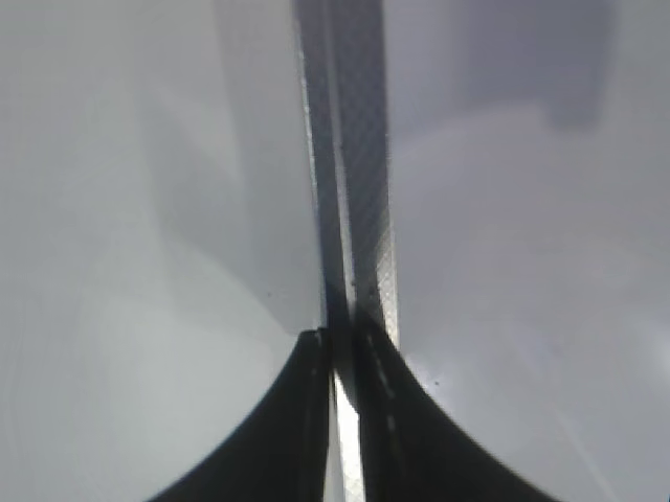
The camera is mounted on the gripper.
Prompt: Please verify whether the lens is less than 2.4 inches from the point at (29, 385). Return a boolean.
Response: False

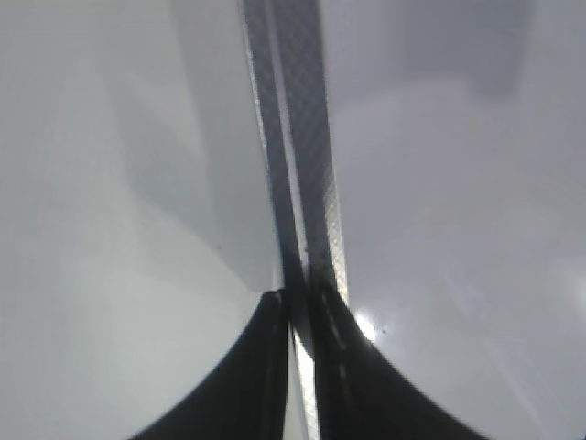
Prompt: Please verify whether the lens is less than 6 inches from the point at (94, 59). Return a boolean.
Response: True

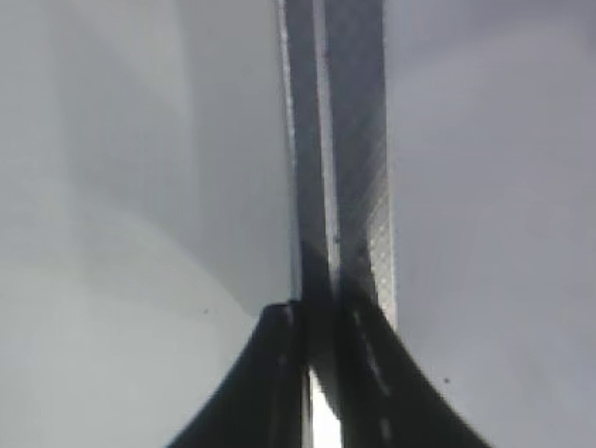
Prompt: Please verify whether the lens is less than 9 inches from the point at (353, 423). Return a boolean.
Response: True

